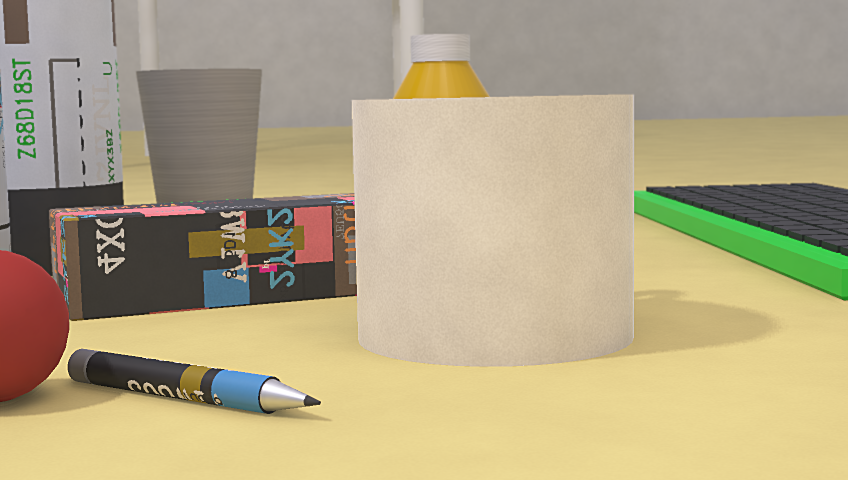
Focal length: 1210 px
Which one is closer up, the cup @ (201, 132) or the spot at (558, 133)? The spot at (558, 133), by the look of it.
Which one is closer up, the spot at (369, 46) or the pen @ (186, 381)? The pen @ (186, 381), by the look of it.
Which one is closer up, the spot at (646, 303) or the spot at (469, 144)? The spot at (469, 144), by the look of it.
